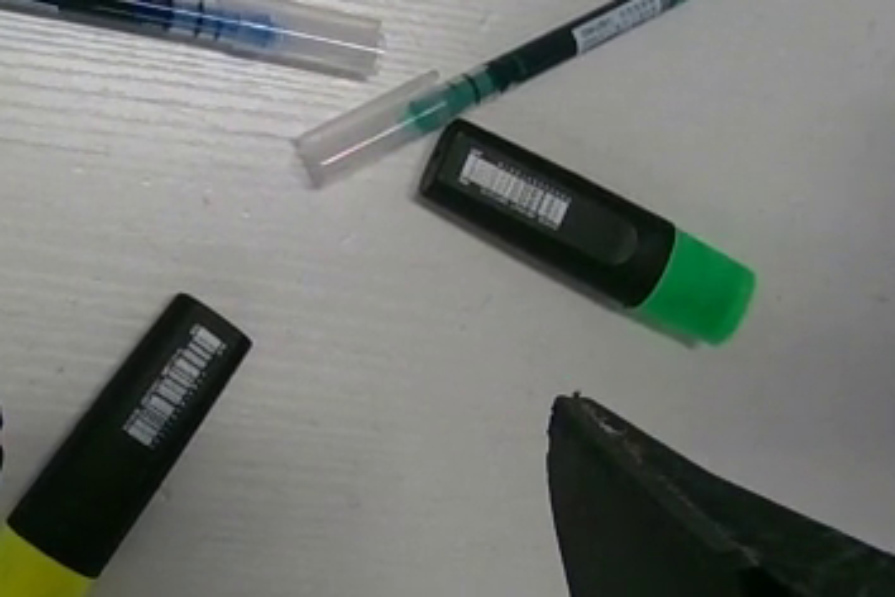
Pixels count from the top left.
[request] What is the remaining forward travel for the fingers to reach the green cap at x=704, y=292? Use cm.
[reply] 10.3 cm
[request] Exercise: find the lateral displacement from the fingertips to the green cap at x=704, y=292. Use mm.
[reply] Right by 120 mm
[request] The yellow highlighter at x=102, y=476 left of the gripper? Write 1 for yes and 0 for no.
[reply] 1
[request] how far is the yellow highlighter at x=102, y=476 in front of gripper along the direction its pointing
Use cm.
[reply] 4.1 cm
